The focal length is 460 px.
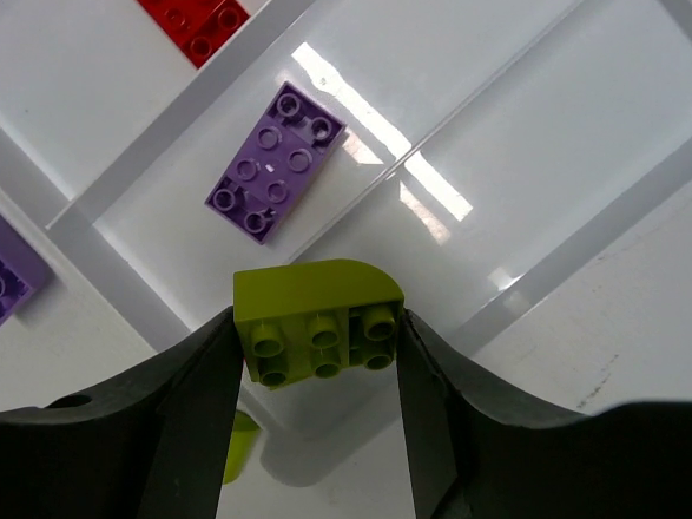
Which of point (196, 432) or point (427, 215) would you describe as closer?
point (196, 432)

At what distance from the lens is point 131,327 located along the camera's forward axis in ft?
0.641

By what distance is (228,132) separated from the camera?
0.704 ft

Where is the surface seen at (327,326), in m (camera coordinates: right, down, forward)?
(-0.005, 0.018, 0.128)

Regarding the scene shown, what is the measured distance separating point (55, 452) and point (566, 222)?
21.4 cm

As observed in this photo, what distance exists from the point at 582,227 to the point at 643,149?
42 mm

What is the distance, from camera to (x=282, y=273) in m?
0.136

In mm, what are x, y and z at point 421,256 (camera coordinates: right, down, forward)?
(36, -1, 219)

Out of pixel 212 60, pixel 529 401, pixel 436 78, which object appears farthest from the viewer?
pixel 436 78

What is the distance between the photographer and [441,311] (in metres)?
0.222

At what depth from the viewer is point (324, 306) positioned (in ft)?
0.418

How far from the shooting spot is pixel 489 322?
22.1cm

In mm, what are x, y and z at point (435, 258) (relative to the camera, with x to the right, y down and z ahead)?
(42, 0, 219)

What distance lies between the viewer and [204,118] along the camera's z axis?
214 mm

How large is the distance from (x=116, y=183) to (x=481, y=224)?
0.170 meters

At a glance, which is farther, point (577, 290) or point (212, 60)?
point (577, 290)

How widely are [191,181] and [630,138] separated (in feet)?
0.660

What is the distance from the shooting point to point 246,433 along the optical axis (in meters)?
0.223

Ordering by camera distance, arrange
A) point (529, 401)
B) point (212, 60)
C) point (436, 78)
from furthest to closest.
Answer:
point (436, 78) → point (212, 60) → point (529, 401)

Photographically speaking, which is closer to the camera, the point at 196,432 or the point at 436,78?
the point at 196,432

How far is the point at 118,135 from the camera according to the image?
0.218 meters

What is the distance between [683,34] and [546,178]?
0.080m

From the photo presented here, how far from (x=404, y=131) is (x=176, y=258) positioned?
12.5 cm
